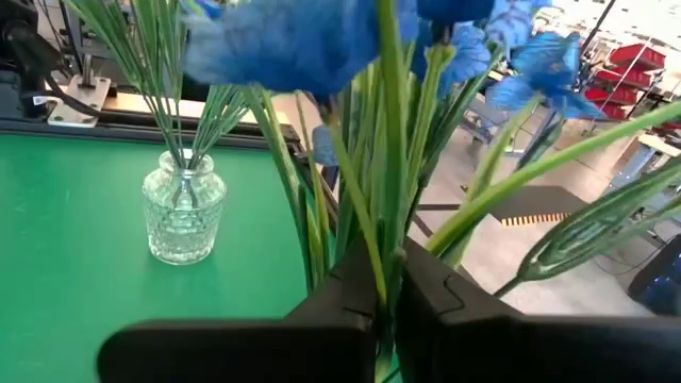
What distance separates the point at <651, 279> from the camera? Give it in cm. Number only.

205.8

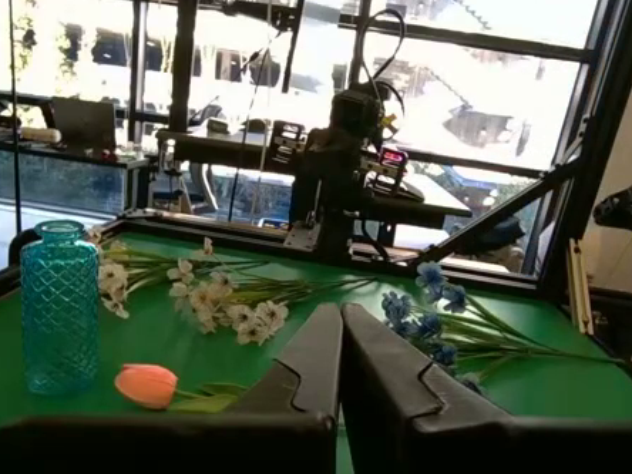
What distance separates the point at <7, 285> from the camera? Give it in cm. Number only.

52.1

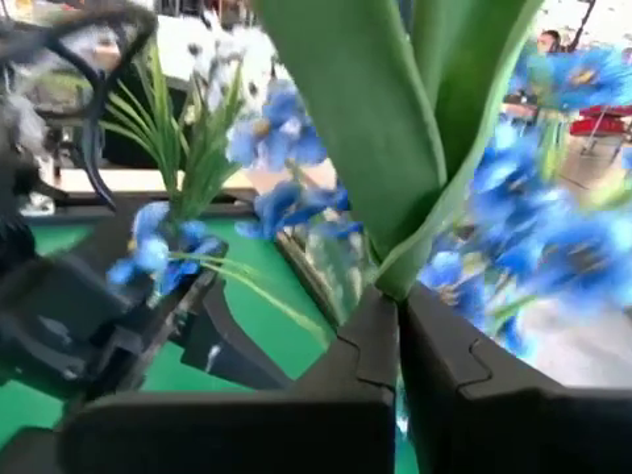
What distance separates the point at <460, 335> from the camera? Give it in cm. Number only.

7.4

